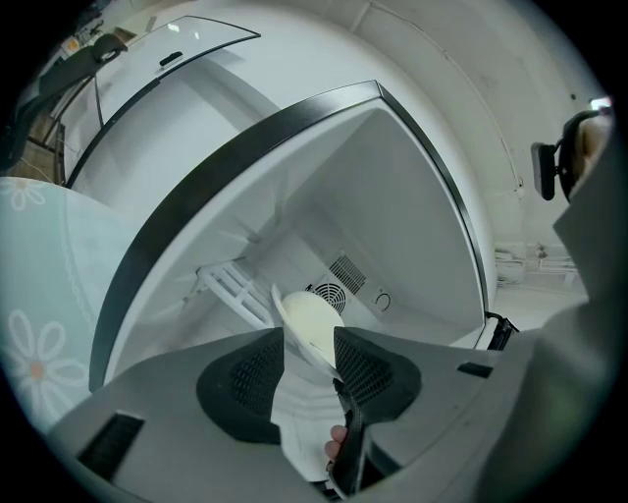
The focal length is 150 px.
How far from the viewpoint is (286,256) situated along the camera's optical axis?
27.3cm

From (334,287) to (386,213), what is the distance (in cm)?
17.7

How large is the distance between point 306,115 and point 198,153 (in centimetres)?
66.4

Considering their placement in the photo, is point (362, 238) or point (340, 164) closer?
point (340, 164)

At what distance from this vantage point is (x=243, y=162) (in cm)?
6.4

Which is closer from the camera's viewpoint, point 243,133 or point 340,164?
point 243,133

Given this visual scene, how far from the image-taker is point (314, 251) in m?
0.286

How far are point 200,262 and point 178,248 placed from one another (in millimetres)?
32

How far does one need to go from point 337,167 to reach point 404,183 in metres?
0.080

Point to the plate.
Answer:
[312,319]

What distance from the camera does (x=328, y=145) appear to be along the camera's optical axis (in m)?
0.097

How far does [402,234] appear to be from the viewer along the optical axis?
185 mm

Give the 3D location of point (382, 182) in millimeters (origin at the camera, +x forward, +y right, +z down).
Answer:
(147, 75, -76)

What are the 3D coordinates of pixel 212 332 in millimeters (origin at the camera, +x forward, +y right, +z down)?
(238, -201, 161)

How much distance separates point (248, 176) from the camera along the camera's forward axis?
67 mm

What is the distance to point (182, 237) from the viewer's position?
0.059 meters

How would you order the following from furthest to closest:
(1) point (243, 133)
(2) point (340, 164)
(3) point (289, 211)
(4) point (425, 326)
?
(4) point (425, 326)
(3) point (289, 211)
(2) point (340, 164)
(1) point (243, 133)

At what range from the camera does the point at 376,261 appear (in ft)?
0.977
